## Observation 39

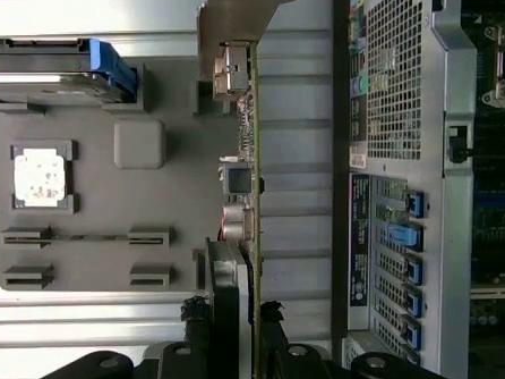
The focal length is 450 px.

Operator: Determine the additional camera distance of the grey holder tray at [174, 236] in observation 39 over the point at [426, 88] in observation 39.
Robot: Estimated 13.7 cm.
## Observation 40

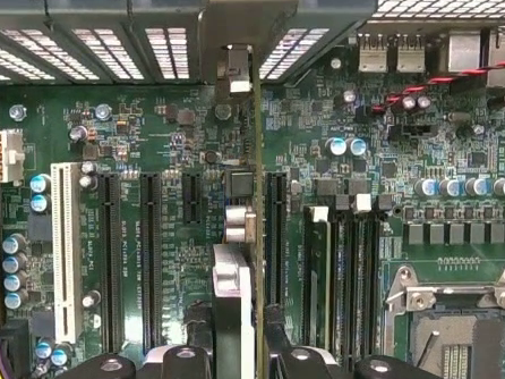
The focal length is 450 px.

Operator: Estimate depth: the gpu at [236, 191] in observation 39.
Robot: 15.5 cm or so.
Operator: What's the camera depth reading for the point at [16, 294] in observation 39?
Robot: Roughly 39.6 cm from the viewpoint.
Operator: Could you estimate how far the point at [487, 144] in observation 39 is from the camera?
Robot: Maybe 40.7 cm.
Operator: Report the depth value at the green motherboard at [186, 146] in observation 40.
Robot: Its depth is about 21.8 cm.
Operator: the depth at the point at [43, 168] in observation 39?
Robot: Looks like 36.6 cm.
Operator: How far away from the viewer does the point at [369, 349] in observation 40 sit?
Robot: Close to 23.5 cm.
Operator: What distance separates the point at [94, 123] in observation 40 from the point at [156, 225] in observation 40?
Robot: They're about 5.9 cm apart.
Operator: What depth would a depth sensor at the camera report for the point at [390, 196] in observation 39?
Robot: Roughly 36.9 cm from the viewpoint.
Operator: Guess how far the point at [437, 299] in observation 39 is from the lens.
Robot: I'd estimate 25.9 cm.
